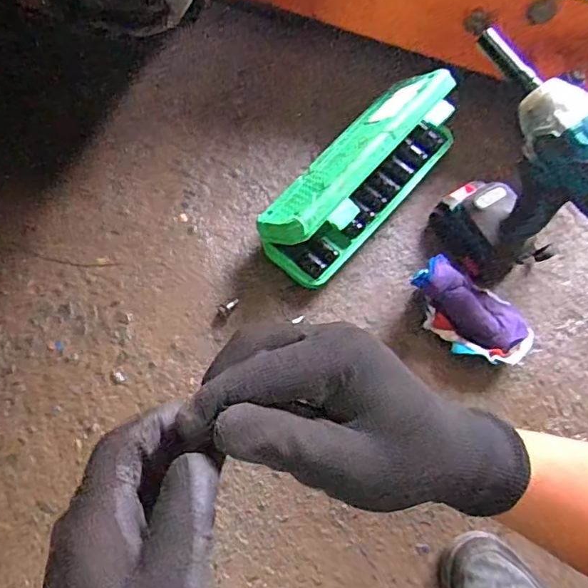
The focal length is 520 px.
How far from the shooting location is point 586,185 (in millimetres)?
503

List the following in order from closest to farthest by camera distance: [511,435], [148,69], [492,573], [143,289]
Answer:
[511,435] < [492,573] < [143,289] < [148,69]

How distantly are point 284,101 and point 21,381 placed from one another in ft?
1.663

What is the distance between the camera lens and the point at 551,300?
692 millimetres

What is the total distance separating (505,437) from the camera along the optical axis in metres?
0.266

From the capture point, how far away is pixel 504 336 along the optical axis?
63.6cm

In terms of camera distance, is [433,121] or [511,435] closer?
[511,435]

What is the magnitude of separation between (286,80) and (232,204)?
0.665ft

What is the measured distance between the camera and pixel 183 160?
701mm

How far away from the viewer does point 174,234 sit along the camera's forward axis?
67.5cm

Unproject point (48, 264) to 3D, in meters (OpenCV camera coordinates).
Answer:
(-0.311, -0.037, 0.637)

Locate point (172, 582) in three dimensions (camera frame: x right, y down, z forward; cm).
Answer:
(-4.5, 10.7, 18.1)

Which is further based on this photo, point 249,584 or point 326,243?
point 326,243

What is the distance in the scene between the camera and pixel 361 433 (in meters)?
0.227

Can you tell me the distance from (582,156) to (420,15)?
0.345m

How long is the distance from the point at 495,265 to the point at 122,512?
0.564 m

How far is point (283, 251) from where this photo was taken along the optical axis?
648 millimetres

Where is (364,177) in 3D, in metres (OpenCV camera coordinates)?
(0.074, -0.125, 0.604)

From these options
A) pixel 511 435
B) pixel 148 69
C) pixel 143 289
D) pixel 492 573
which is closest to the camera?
pixel 511 435

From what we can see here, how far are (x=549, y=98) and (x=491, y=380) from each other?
304 mm

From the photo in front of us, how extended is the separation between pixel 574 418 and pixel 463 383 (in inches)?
5.33

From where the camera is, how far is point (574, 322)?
688 mm
